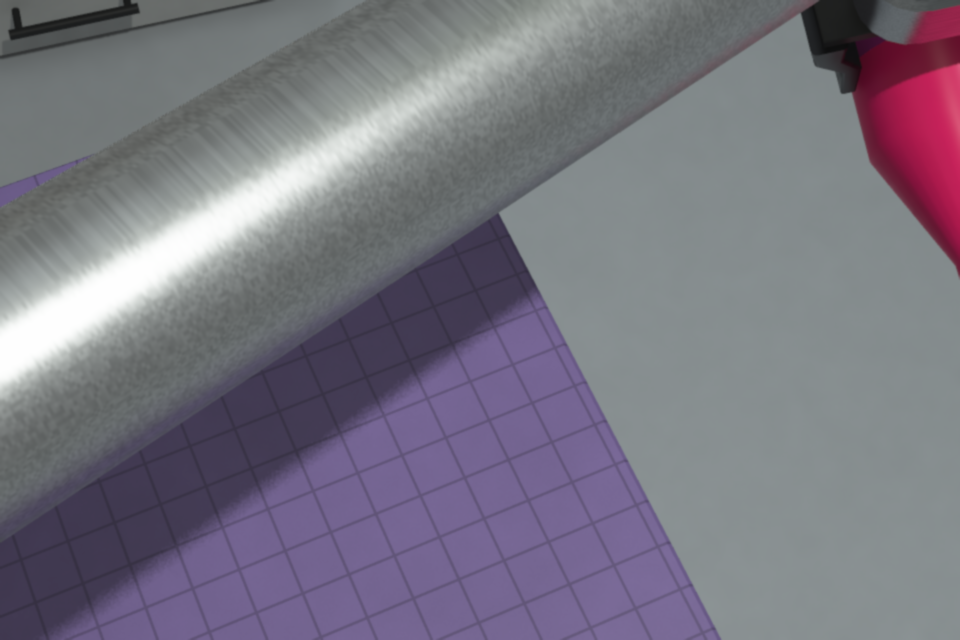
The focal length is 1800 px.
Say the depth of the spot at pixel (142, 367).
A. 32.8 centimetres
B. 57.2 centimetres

A

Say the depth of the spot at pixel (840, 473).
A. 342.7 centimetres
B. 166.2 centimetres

B

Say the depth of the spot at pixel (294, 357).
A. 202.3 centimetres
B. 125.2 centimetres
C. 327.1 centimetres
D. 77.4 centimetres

D

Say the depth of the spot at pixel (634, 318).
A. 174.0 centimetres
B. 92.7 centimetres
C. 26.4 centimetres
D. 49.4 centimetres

A

